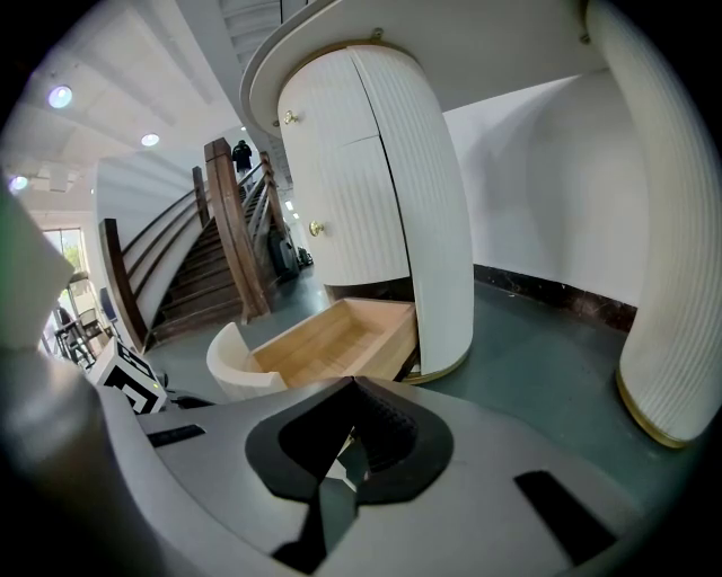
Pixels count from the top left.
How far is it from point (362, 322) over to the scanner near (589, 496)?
I can't tell, because I don't see any scanner.

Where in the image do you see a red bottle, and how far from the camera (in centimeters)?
I can't spot any red bottle.

With point (472, 328) as zero, what's the depth of point (273, 286)?
Around 171.5 centimeters, I think.

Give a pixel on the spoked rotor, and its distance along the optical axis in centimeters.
I don't see any spoked rotor in this image.

Where in the image can you see the drawer?
(328, 345)

